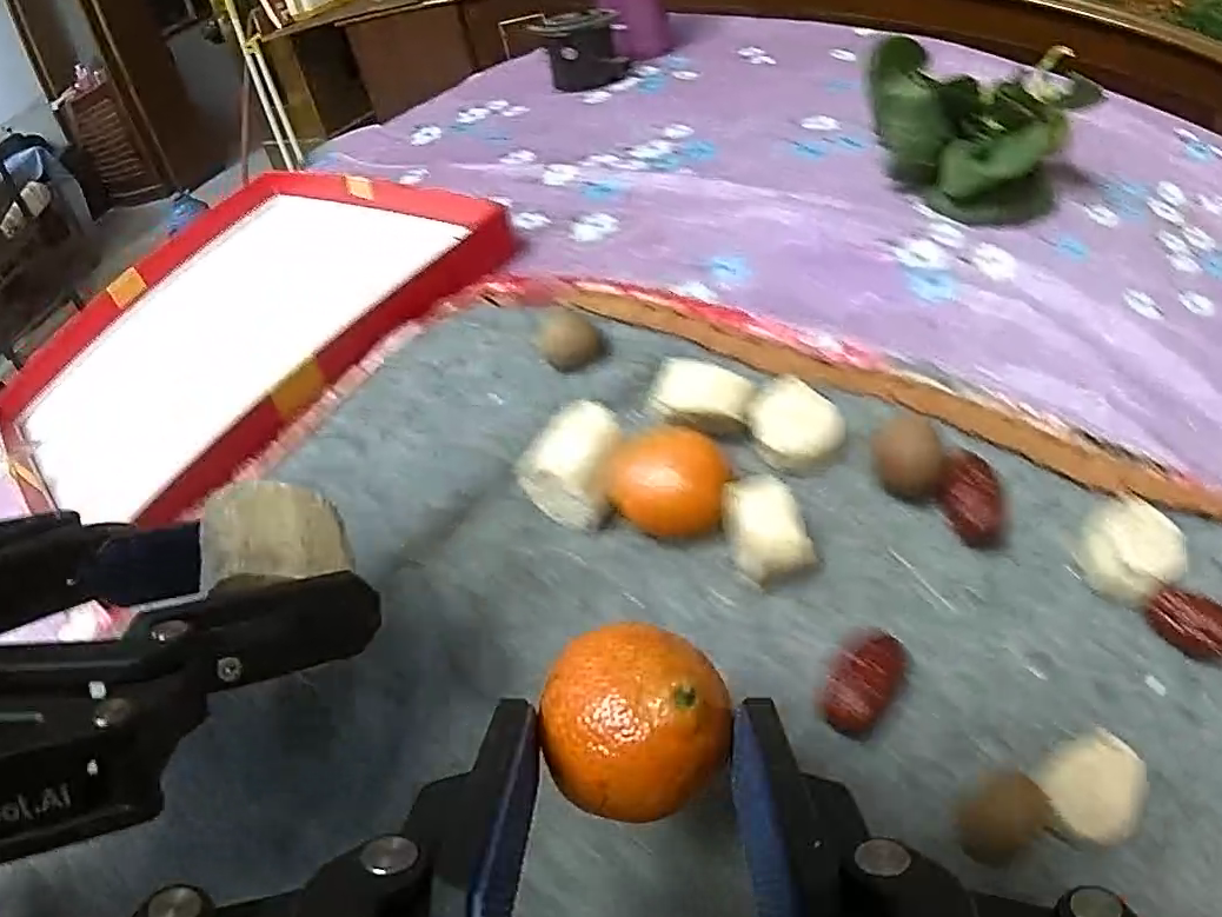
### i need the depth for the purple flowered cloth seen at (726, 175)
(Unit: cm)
I'd estimate 36.3 cm.

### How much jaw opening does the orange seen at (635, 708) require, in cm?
I'd estimate 3.1 cm.

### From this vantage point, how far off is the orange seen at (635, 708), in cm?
About 10.9 cm.

